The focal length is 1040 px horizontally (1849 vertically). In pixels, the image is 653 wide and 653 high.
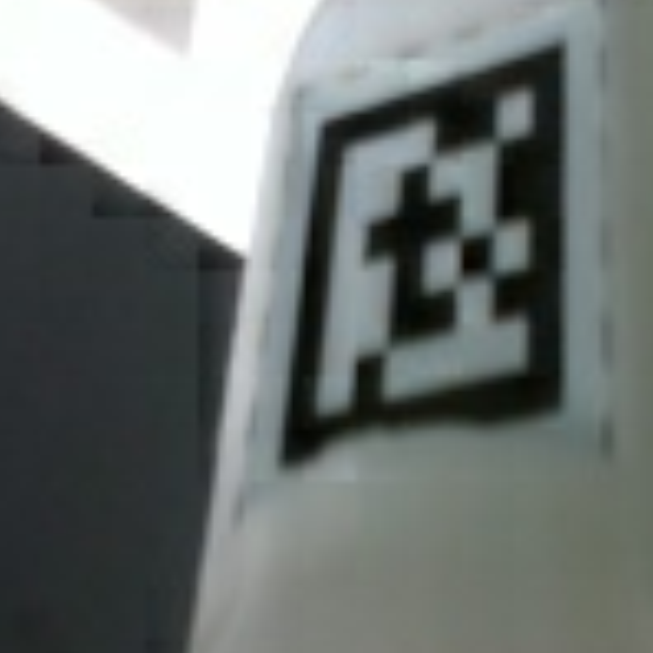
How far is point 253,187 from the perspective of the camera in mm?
193

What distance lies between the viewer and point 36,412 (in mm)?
275

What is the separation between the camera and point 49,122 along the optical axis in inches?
7.55

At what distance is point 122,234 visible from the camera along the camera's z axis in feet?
0.806

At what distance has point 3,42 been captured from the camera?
186 millimetres

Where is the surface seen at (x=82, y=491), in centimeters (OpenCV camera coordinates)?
(-6.7, 2.5, 28.6)

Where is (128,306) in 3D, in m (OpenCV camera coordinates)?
(-0.048, -0.003, 0.255)

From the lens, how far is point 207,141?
0.190m

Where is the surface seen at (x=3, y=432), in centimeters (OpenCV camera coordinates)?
(-8.6, 1.6, 28.0)

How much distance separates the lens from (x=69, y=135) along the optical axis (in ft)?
0.632

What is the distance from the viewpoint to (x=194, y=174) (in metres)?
0.193

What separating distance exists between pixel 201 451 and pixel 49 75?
9.9 centimetres

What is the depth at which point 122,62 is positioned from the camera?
18.5 centimetres
